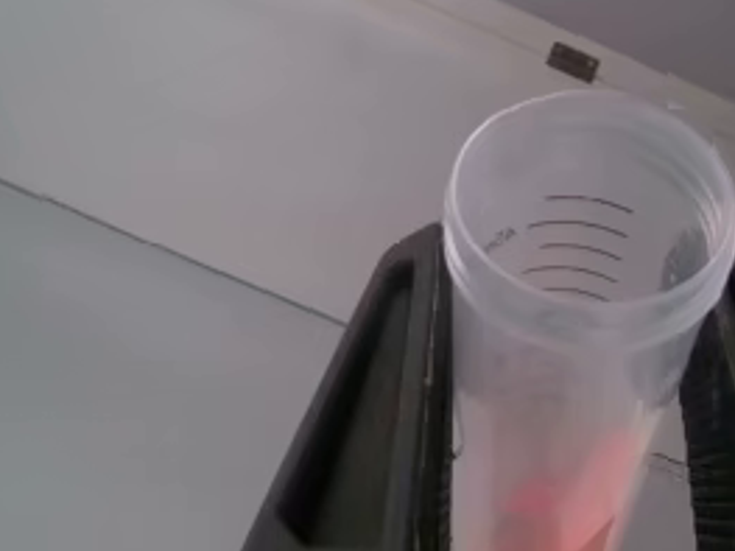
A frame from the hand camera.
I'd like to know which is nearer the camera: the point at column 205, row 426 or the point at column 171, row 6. The point at column 171, row 6, by the look of it.
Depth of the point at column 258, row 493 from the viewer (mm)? 1019 mm.
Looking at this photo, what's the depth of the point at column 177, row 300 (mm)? Its depth is about 1056 mm.
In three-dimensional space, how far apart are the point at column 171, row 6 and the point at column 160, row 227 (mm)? Just about 272 mm.
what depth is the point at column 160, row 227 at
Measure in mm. I'd say 1047 mm.
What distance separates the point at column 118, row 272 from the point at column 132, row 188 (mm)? They're about 103 mm apart.
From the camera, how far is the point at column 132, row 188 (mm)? Approximately 1022 mm.
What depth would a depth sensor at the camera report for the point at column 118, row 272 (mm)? It's about 1063 mm away.
